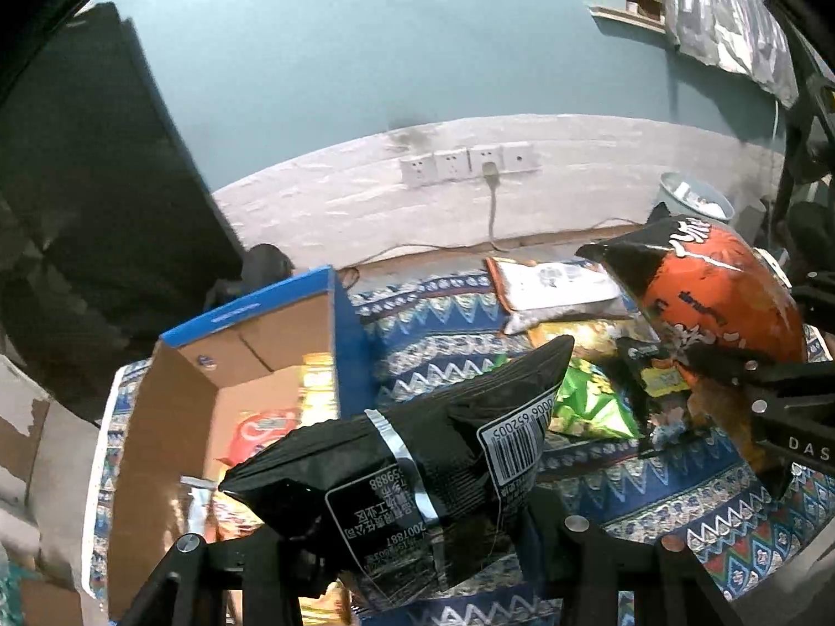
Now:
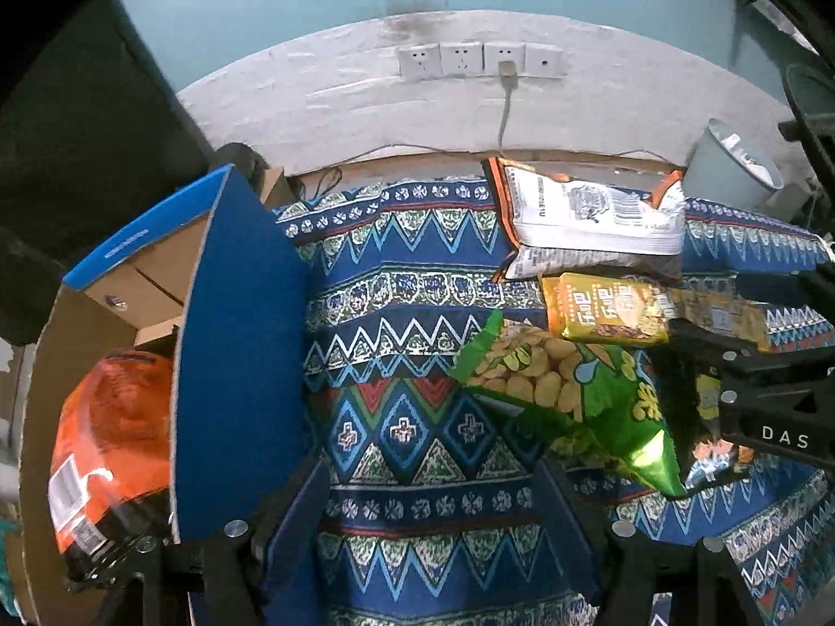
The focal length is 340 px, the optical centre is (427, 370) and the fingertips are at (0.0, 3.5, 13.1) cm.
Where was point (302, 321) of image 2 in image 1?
[370, 376]
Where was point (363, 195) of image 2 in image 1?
[404, 288]
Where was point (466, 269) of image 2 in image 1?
[480, 332]
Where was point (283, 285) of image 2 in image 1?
[360, 351]
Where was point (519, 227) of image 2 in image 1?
[509, 300]
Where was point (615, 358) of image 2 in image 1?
[575, 362]
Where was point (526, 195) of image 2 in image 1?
[511, 279]
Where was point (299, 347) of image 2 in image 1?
[371, 391]
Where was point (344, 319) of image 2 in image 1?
[404, 369]
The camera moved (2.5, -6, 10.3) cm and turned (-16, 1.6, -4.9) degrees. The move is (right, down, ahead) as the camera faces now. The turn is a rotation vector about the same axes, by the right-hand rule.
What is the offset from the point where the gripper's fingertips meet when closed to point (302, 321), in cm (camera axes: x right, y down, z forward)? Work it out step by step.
Same point in image 1: (370, 376)
Lens distortion: too large to triangulate
Depth by eye ≈ 21.8 cm
Right of the camera ≈ -8.5 cm
Down from the camera ≈ -3.3 cm
From the fingertips = (right, down, depth) - fingertips = (-8.5, -3.3, 21.8) - (0.0, 3.5, 13.1) = (-8.5, -6.8, 8.7) cm
Would the fingertips close on that exact spot? no
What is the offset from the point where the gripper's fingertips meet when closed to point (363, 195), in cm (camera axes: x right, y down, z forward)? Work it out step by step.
Same point in image 1: (404, 288)
Lens distortion: too large to triangulate
Depth by eye ≈ 23.7 cm
Right of the camera ≈ -5.0 cm
Down from the camera ≈ -13.6 cm
From the fingertips = (right, down, depth) - fingertips = (-5.0, -13.6, 23.7) - (0.0, 3.5, 13.1) = (-5.0, -17.1, 10.6) cm
Would the fingertips close on that exact spot? no
